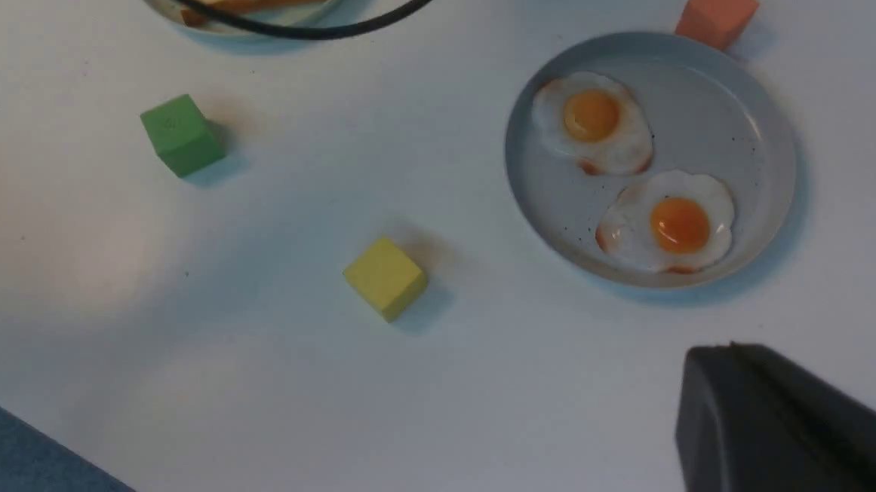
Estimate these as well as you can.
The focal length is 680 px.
Prompt: For the green cube at (181,136) to be kept by the crop, which half of the frame should be trimmed off, left or right?
Response: right

Prompt: Which edge of the image, left or right, should be trimmed inward to remove the green cube at (181,136) while keeping the yellow cube at (385,278)?
Response: left

